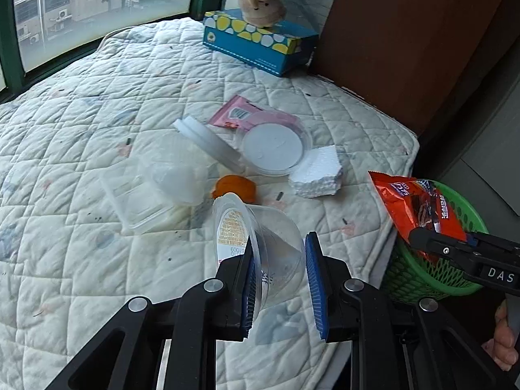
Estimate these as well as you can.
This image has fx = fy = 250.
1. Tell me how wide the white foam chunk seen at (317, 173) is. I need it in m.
0.065 meters
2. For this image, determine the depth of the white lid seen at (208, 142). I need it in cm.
22.8 centimeters
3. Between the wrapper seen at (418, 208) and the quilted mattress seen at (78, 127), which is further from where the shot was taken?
the quilted mattress
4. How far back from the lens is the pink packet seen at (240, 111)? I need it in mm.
353 millimeters
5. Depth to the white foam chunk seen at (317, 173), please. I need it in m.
0.294 meters
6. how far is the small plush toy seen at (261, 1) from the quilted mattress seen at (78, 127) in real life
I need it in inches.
14.7 inches
